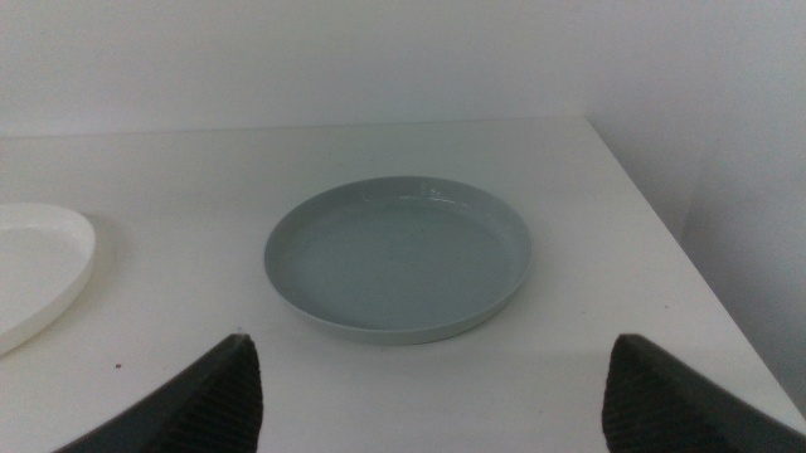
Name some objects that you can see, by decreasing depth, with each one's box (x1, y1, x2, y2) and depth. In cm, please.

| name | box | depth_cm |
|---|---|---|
| white plate | [0, 204, 96, 355] | 42.8 |
| gray round plate | [264, 177, 531, 345] | 40.1 |

